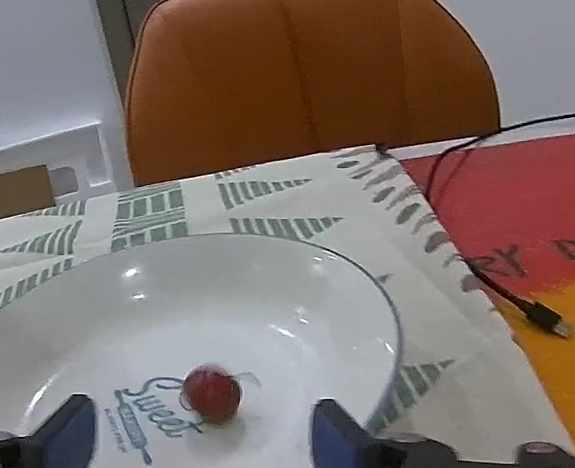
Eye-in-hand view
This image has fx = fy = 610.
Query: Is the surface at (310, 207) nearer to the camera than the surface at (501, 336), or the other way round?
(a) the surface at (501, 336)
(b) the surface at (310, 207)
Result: (a) the surface at (501, 336)
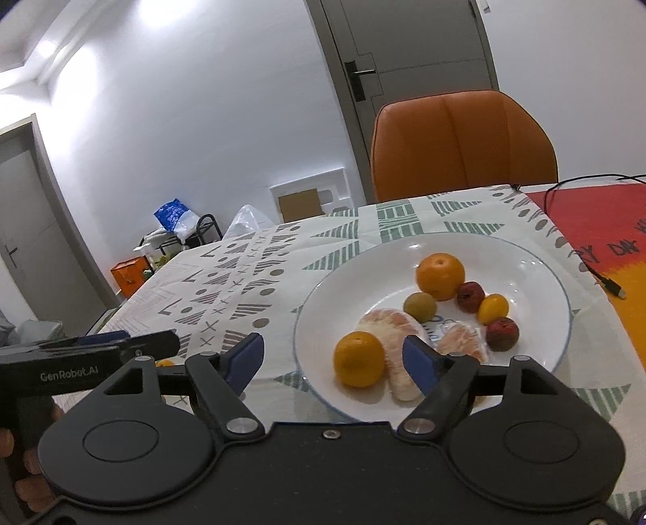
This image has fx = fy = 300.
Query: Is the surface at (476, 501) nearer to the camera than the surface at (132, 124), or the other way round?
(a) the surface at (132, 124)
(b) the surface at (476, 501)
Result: (b) the surface at (476, 501)
